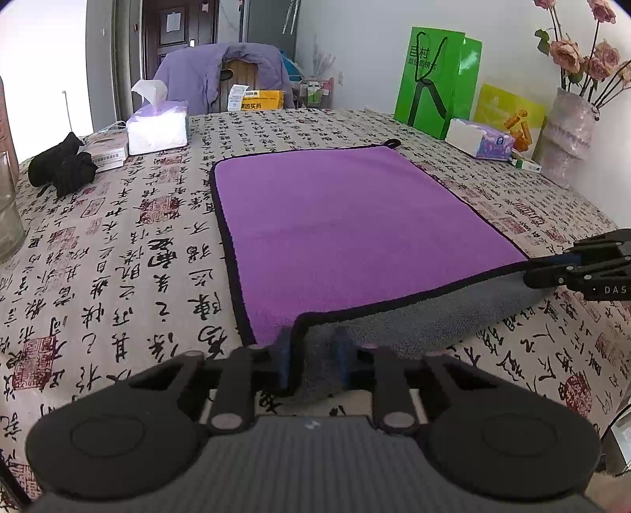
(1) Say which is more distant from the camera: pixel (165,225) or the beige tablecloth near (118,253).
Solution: Pixel (165,225)
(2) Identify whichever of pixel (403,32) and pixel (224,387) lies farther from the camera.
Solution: Pixel (403,32)
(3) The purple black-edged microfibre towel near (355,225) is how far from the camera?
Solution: 27.4 centimeters
